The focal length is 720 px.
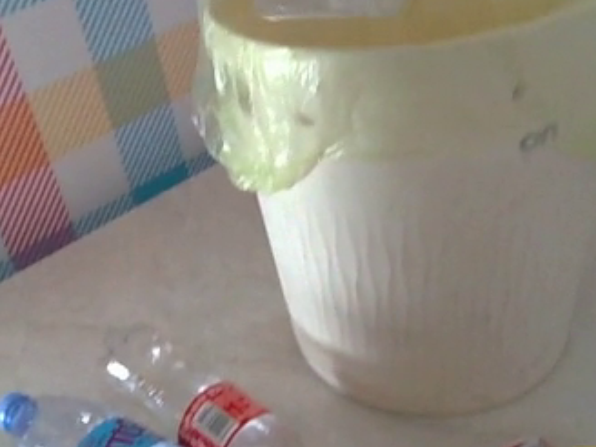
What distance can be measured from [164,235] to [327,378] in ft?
0.941

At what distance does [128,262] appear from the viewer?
74.9cm

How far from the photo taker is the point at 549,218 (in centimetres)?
45.2

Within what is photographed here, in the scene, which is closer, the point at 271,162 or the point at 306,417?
the point at 271,162

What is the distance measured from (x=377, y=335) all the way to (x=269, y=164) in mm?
152

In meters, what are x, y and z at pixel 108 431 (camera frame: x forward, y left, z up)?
(0.473, 0.129, -0.142)

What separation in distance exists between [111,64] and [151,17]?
7.4cm

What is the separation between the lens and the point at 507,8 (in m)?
0.547

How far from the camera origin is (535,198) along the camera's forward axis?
1.421ft

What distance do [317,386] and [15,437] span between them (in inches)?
9.75

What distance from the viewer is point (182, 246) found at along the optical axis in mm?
759

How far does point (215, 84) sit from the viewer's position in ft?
1.427

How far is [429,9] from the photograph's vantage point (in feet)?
1.857

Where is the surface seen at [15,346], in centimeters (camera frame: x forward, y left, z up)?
(65.9, 27.3, -11.9)

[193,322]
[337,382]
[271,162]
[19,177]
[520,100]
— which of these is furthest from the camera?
[19,177]

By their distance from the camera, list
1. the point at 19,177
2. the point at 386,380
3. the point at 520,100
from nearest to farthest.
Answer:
the point at 520,100 → the point at 386,380 → the point at 19,177

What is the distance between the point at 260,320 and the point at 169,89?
365mm

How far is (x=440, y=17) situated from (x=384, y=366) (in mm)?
267

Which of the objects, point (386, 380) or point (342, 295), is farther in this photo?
point (386, 380)

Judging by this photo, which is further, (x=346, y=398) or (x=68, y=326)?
(x=68, y=326)

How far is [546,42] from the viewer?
365 mm

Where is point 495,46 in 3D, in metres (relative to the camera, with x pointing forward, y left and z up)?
(0.359, -0.093, 0.085)

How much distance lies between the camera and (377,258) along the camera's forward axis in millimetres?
458
